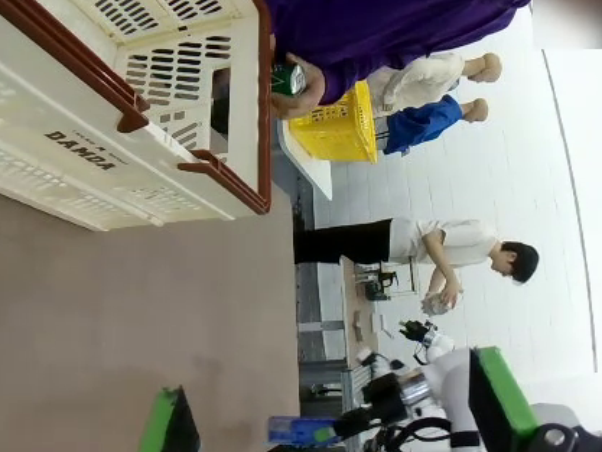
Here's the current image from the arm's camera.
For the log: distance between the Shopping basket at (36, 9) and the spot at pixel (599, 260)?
Estimated: 138.2 in.
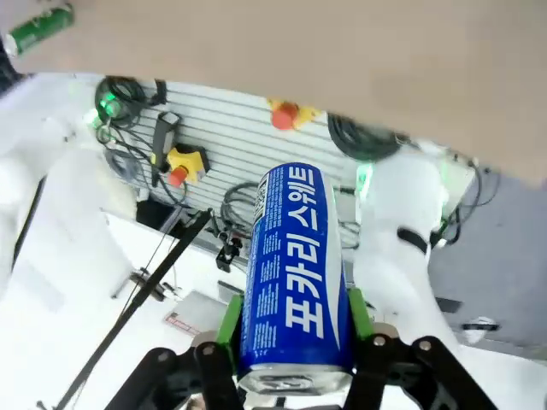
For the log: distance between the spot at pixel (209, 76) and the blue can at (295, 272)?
Estimated: 14.6 in.
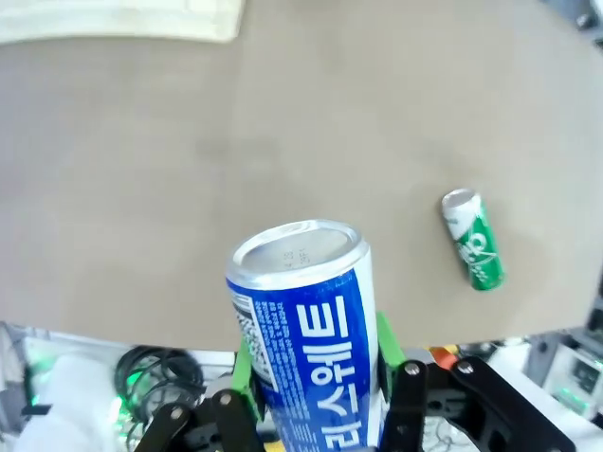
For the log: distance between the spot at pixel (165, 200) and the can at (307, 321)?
Estimated: 10.6 in.
